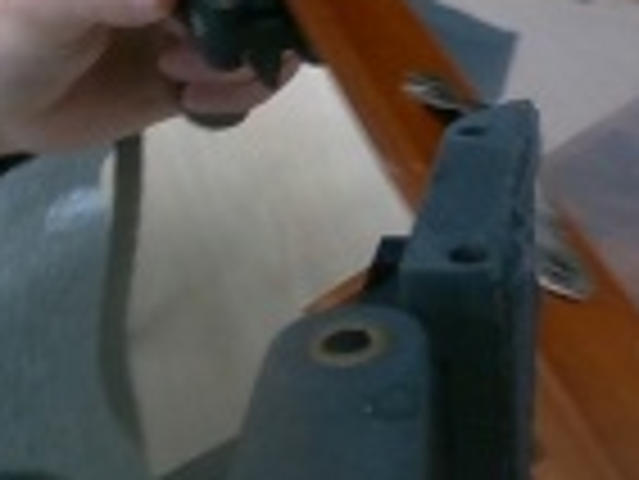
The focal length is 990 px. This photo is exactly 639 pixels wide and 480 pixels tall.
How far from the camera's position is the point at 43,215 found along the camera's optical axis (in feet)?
6.260

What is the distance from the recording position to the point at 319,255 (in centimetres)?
44.7

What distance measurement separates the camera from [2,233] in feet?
6.348

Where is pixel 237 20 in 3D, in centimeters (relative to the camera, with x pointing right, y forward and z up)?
(-1.9, 24.2, 5.3)

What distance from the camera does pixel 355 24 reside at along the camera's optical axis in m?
0.208

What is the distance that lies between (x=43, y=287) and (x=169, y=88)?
148.0cm

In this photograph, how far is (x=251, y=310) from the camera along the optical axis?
17.60 inches

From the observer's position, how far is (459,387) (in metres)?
0.078

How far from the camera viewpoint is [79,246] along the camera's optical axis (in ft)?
5.907

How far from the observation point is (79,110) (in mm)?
351

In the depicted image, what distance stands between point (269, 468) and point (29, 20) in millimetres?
260

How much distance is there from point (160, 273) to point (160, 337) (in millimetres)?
37

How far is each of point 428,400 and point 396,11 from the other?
0.548 ft

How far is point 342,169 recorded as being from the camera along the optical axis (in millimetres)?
475

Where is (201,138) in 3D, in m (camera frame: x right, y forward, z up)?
(-0.059, 0.544, 0.055)

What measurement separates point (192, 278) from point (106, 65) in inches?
6.08

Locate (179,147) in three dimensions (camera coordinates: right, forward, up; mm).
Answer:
(-70, 548, 50)
